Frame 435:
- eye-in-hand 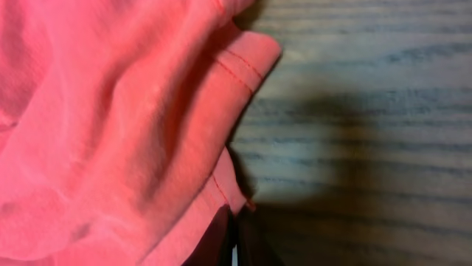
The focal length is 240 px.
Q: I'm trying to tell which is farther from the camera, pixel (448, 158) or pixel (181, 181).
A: Pixel (181, 181).
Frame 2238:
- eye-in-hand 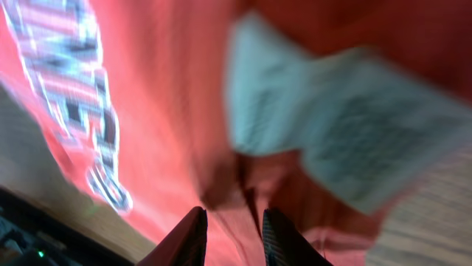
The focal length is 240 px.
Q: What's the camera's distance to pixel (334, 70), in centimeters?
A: Approximately 10.3 cm.
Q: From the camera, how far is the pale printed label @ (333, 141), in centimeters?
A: Approximately 11.6 cm.
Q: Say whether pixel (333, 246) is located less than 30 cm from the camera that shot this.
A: Yes.
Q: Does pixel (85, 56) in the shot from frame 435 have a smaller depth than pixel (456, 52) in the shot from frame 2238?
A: No.
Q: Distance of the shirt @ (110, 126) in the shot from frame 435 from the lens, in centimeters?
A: Approximately 11.6 cm.
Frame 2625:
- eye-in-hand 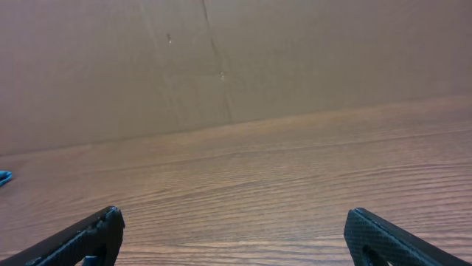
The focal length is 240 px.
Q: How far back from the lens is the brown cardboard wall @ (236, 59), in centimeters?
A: Approximately 57.0 cm.
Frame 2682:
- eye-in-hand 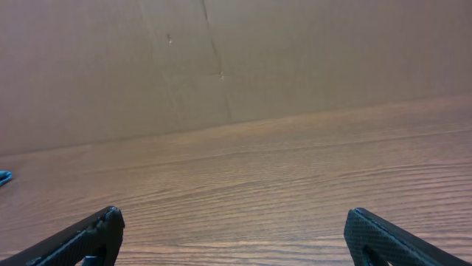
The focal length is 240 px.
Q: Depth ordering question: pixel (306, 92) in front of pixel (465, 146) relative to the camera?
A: No.
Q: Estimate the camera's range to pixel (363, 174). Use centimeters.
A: Approximately 36.9 cm.
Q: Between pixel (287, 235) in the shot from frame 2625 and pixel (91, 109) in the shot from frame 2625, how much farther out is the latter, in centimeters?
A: Approximately 37.4 cm.
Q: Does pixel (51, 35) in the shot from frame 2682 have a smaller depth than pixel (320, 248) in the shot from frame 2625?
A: No.
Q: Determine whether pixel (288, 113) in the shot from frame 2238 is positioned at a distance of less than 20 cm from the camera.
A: Yes.
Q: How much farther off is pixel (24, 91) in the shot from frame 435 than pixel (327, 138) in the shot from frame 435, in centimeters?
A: Approximately 5.9 cm.
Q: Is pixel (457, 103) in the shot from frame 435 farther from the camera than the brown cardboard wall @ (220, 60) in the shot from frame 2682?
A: No.
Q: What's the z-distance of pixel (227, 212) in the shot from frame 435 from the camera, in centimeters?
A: Approximately 8.6 cm.
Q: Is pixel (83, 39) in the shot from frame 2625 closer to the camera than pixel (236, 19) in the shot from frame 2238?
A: No.
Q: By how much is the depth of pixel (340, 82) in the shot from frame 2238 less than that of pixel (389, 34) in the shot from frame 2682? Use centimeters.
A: 40.8 cm.
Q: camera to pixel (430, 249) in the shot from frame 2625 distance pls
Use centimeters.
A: Approximately 6.1 cm.
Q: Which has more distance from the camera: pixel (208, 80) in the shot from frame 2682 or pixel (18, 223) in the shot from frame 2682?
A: Pixel (208, 80) in the shot from frame 2682.
